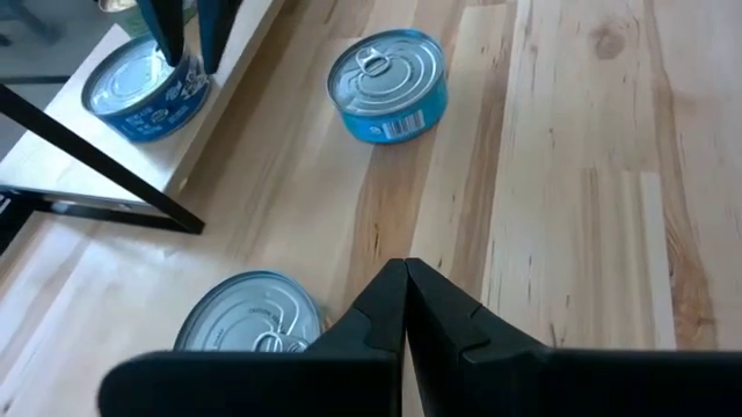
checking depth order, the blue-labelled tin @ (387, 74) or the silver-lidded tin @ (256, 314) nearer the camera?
The nearer one is the silver-lidded tin.
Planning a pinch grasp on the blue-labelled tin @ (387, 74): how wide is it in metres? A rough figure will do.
0.08 m wide.
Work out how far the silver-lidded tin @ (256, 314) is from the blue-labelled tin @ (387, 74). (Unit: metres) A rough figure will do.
I'd say 0.18 m.
